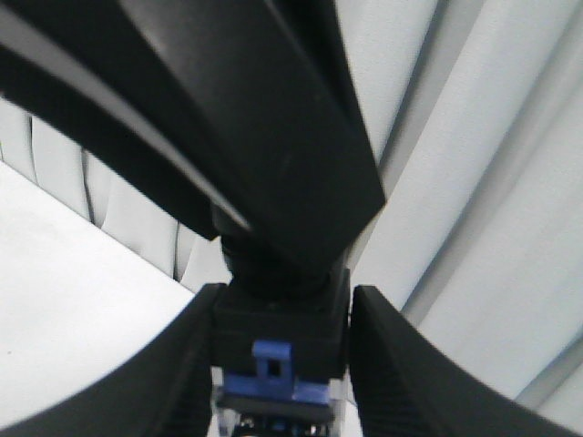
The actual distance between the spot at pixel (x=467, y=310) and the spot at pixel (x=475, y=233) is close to 7 centimeters.
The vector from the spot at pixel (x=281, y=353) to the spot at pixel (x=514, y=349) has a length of 39 centimeters.
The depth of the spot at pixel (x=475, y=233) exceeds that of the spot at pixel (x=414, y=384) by 33 centimeters.
